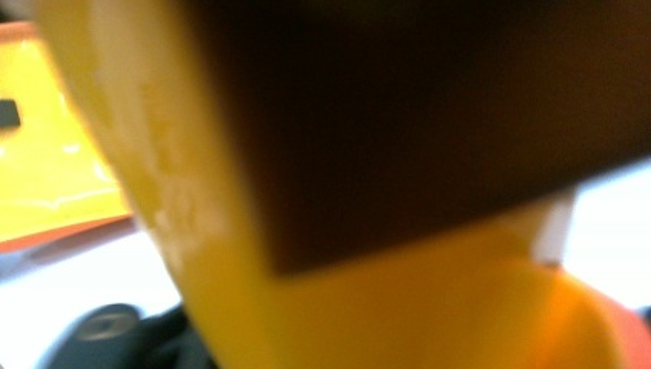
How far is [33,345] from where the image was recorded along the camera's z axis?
0.792 feet

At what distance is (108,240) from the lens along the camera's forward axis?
1.089 feet

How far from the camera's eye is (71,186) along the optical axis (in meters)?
0.311

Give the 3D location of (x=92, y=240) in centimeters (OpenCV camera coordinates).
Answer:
(-23.7, 5.8, 33.8)

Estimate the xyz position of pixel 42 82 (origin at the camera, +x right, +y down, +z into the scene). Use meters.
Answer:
(-0.251, -0.091, 0.295)

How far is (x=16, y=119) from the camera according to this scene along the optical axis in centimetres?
29.3

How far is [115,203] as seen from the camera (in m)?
0.324

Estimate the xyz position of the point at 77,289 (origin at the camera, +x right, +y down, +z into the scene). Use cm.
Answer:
(-21.0, 9.0, 28.1)

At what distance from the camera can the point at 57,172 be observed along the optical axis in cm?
30.6

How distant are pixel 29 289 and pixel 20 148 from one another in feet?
0.413

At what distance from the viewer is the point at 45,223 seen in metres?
0.298

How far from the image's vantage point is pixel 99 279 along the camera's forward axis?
0.942ft

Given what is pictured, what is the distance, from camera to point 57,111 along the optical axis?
301mm

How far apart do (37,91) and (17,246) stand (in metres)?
0.139
